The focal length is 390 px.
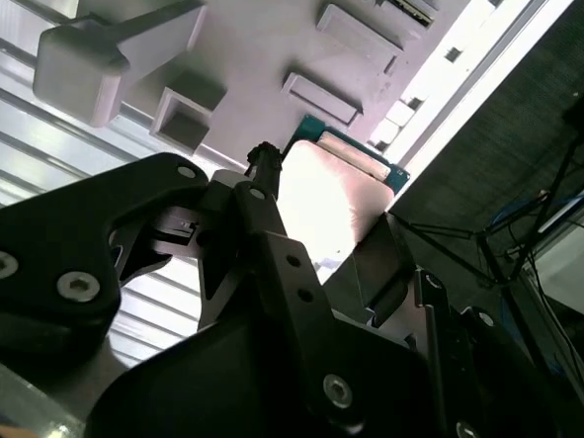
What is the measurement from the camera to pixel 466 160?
3.908 feet

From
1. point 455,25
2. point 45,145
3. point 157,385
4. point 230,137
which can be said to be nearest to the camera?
point 157,385

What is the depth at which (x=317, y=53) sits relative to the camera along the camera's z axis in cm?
26.3

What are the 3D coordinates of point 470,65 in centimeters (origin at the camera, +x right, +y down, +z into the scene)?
(12.2, -10.5, 26.4)

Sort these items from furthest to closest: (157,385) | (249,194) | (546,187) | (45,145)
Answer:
(546,187)
(45,145)
(249,194)
(157,385)

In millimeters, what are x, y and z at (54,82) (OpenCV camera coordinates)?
(-88, -51, 146)

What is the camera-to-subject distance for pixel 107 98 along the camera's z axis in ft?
0.49

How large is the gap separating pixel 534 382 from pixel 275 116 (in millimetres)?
241

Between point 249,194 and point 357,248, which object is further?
point 357,248

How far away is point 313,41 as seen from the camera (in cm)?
25.9

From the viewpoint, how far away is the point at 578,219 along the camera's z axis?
1118 mm

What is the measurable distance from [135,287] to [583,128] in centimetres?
123.2

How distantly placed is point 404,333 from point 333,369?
43 mm

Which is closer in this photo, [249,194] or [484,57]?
[249,194]

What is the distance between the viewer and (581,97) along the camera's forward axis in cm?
105.1

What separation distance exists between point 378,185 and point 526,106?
1166 mm

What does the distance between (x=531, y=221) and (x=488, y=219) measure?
0.417 ft

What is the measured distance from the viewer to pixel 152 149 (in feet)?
1.07

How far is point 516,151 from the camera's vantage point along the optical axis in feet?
3.81

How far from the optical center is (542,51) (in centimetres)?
99.5

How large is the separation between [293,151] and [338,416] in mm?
94

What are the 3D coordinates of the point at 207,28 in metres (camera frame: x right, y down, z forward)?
(-0.056, -0.127, 0.260)

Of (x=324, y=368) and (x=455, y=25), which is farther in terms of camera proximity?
(x=455, y=25)
